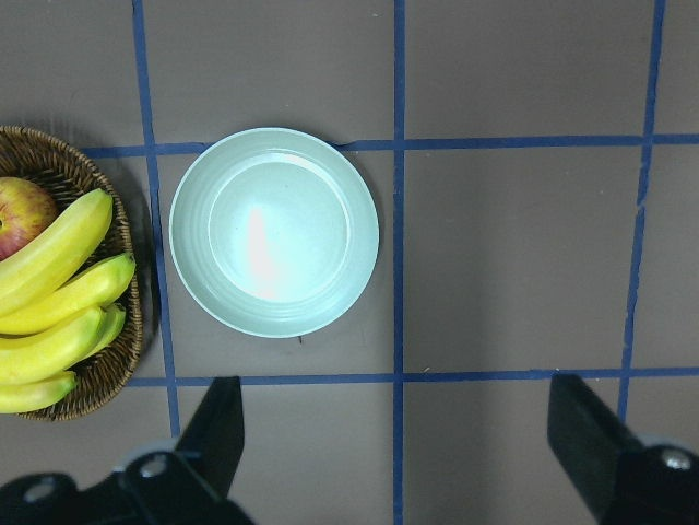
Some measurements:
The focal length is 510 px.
For the plate @ <274, 232>, the width is 0.197 meters.
Between the apple @ <20, 213> and the basket @ <121, 362>, the nearer to the camera turns out to be the apple.
